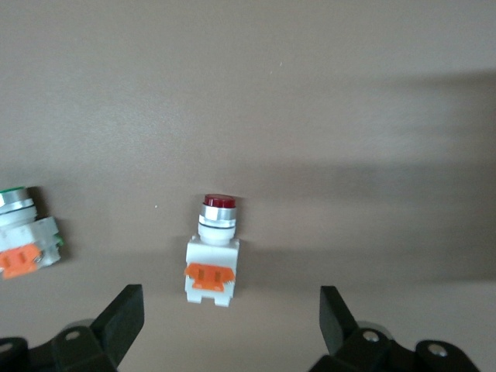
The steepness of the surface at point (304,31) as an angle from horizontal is 0 degrees.
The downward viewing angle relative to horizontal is 84 degrees.
